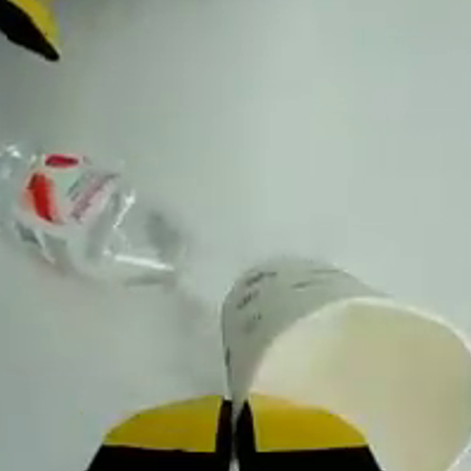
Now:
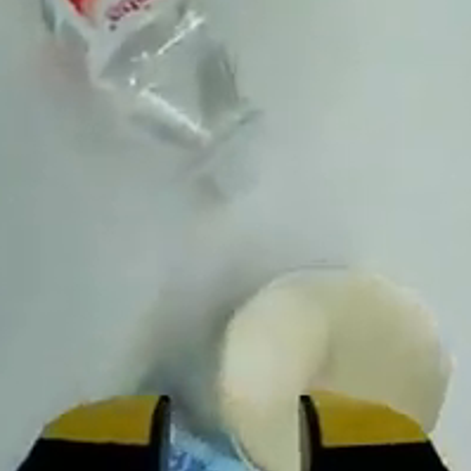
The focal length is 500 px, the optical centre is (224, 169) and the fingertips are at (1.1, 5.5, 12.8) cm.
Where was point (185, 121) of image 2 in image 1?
[153, 265]
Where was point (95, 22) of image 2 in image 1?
[65, 223]
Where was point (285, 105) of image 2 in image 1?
[227, 218]
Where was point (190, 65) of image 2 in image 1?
[140, 226]
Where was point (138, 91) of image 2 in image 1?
[113, 258]
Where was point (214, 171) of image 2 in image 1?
[186, 289]
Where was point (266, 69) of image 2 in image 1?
[202, 201]
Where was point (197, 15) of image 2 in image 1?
[129, 195]
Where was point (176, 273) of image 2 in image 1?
[184, 373]
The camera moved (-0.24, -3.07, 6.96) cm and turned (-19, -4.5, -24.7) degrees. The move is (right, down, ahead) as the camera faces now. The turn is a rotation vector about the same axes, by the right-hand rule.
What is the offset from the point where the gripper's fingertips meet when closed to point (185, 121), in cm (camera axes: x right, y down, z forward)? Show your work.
Same point in image 1: (153, 265)
Lens distortion: small
Without the rotation = (153, 265) rotated by (19, 4.5, 24.7) degrees = (194, 73)
Disparity in y = 73 - 121 = -48 px
Pixels from centre = 73 - 169 = -96 px
Depth = (focal length * move down - pixels from centre * move ahead) / disparity = (500 * (-3.07) - (-96) * 6.96) / (-48) = (-1535 - (-668.16)) / (-48) = -866.84 / (-48) = 18.1 cm
Right of the camera = (x - centre x) * depth / focal length = (185 - 224) * 18.1 / 500 = -1.4 cm
Down from the camera = (y - centre y) * depth / focal length = (121 - 169) * 18.1 / 500 = -1.7 cm
Offset = (right, down, depth) - fingertips = (-1.4, -1.7, 18.1) - (1.1, 5.5, 12.8) = (-2.5, -7.2, 5.3) cm
Between the fingers? no
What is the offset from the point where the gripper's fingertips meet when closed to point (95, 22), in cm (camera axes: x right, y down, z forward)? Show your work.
Same point in image 1: (65, 223)
Lens distortion: too large to triangulate
Depth by eye ≈ 17.0 cm
Right of the camera ≈ -4.6 cm
Down from the camera ≈ -5.3 cm
Offset = (right, down, depth) - fingertips = (-4.6, -5.3, 17.0) - (1.1, 5.5, 12.8) = (-5.7, -10.8, 4.2) cm
Between the fingers? no
